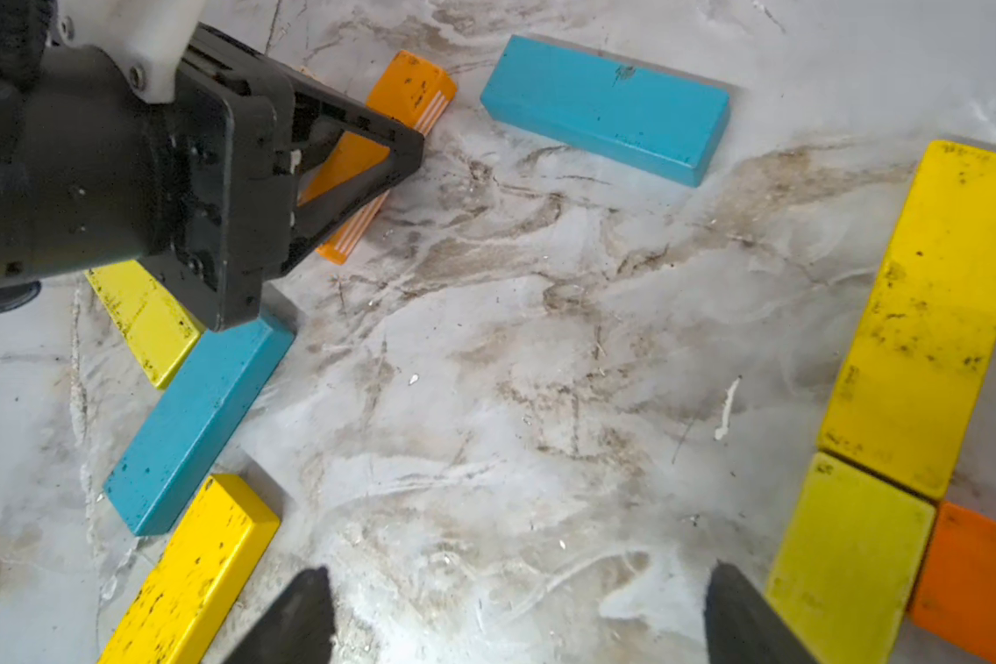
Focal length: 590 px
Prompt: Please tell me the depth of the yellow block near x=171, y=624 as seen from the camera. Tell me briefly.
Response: 20.9 centimeters.

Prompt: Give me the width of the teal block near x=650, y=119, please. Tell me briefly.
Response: 3.2 centimeters

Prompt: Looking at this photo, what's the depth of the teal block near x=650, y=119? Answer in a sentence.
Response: It's 20.4 centimeters away.

